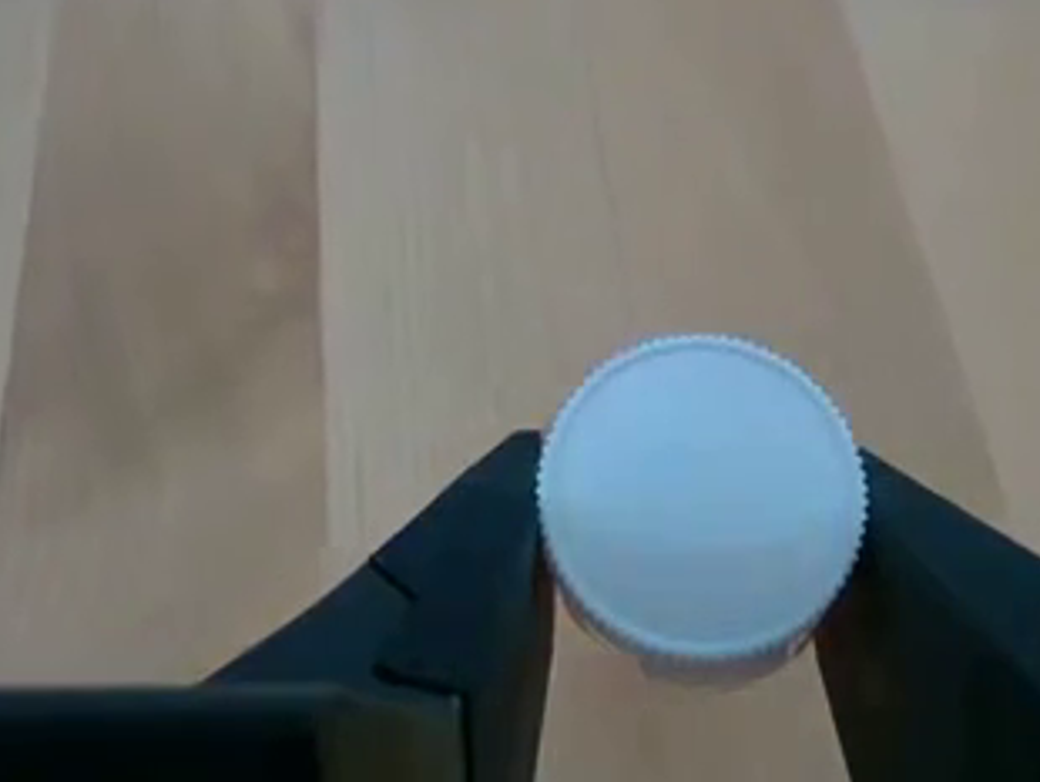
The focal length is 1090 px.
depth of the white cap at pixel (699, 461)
Close to 8.7 centimeters.
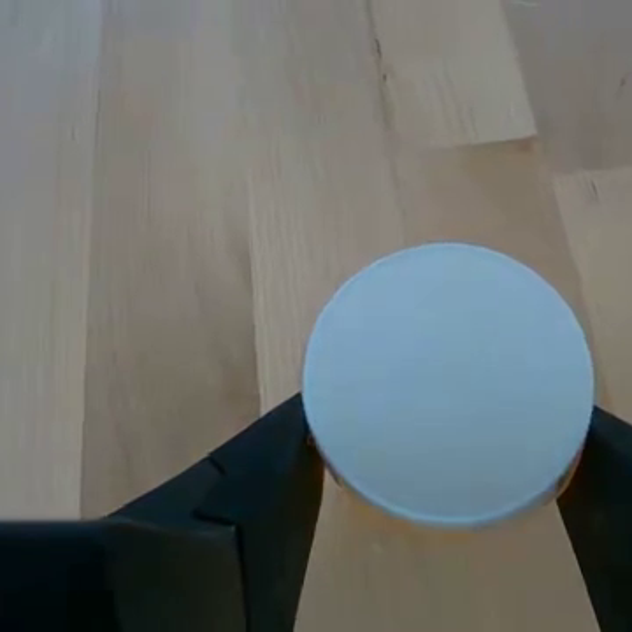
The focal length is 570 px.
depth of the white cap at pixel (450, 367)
Close to 8.8 centimeters.
